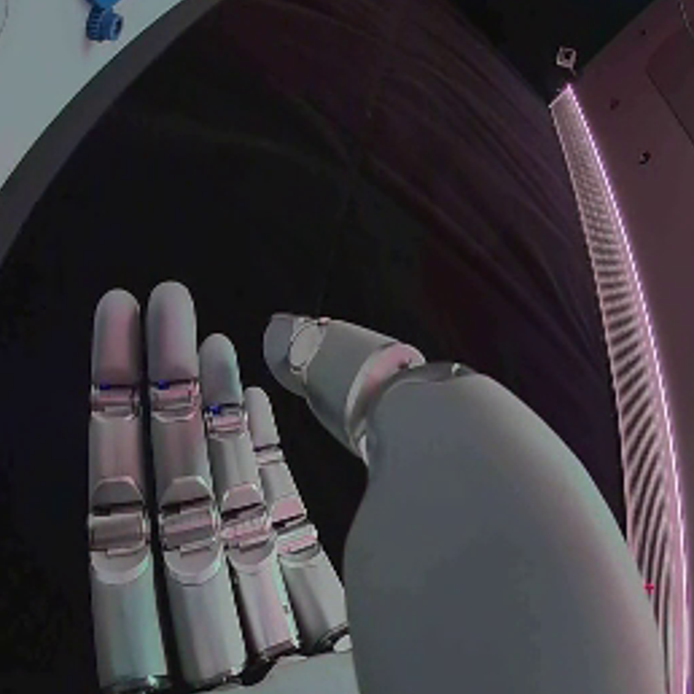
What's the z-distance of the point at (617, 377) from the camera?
115.1 centimetres
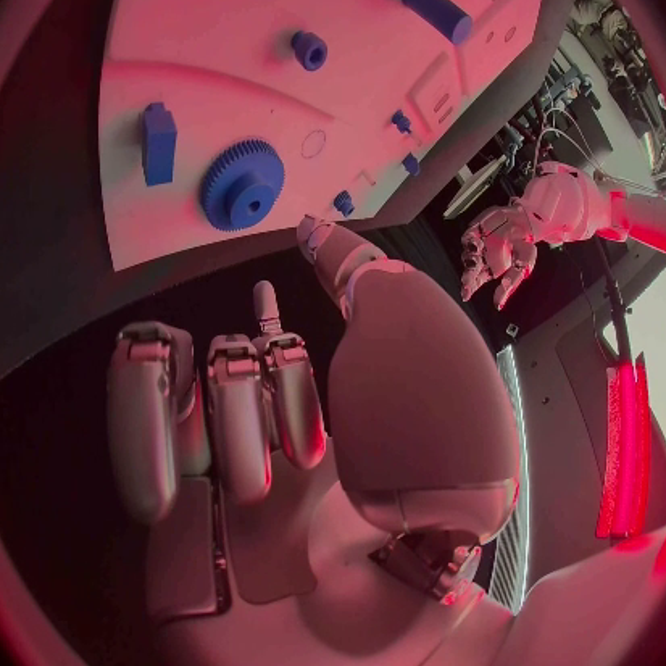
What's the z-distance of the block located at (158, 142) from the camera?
5.5 centimetres
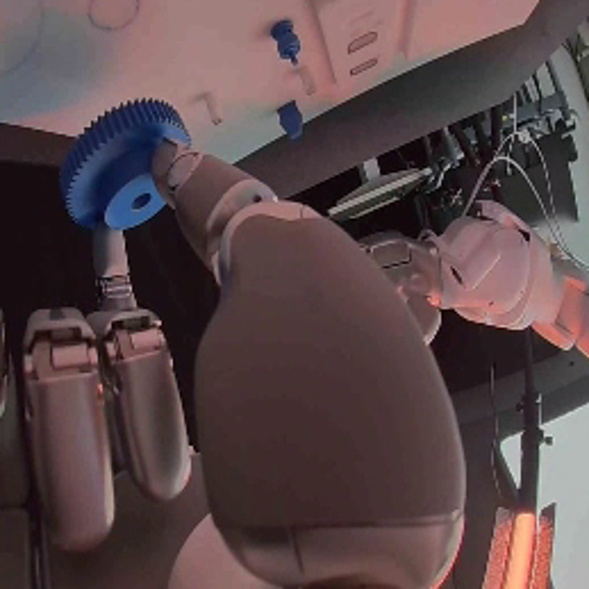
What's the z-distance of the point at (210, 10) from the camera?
12.6 centimetres
